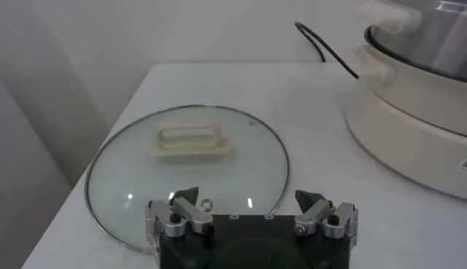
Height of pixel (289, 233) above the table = 5in
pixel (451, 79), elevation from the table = 6in
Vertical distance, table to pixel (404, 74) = 5in
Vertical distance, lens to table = 10in
